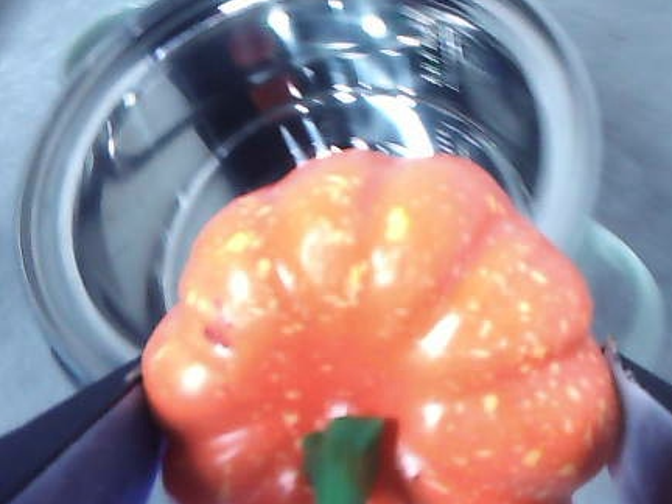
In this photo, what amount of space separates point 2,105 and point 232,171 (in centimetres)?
24.3

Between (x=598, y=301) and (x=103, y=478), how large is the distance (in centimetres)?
19.3

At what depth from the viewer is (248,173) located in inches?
16.16

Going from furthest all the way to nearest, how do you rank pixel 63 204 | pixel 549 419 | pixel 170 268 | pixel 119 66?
pixel 170 268 → pixel 119 66 → pixel 63 204 → pixel 549 419

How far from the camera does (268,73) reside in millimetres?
384

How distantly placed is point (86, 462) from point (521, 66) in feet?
0.813

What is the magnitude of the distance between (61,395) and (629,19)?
16.62 inches

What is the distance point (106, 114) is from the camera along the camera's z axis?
0.350 meters

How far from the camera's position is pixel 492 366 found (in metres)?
0.102

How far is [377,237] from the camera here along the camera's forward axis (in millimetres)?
104

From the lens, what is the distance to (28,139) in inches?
20.42

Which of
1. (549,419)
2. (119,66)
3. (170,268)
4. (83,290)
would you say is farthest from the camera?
(170,268)

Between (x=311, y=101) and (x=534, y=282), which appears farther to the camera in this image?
(x=311, y=101)

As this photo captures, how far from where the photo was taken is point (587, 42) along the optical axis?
1.474 feet

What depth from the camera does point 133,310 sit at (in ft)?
1.092

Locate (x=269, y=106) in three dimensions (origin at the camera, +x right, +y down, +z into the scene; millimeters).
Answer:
(-37, -83, 398)

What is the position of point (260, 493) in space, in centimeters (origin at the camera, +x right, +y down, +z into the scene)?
(-1.2, 3.8, 11.2)

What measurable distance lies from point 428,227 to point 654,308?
167 mm

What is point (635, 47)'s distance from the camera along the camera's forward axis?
439 millimetres

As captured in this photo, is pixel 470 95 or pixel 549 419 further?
pixel 470 95

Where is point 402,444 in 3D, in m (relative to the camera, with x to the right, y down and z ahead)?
(0.010, 0.029, 0.105)

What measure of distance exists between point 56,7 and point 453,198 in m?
0.575
